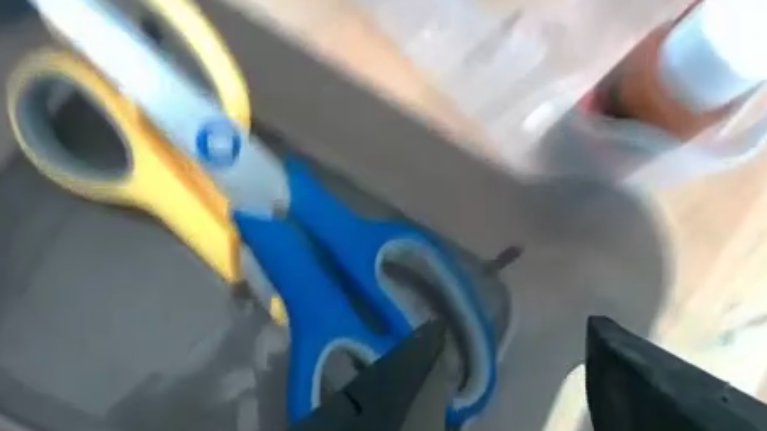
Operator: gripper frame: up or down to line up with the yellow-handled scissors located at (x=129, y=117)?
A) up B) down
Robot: A) up
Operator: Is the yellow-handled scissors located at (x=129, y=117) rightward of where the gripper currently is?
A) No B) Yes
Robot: A) No
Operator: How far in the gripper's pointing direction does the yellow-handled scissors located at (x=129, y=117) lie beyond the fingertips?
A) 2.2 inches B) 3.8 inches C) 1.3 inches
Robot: A) 2.2 inches
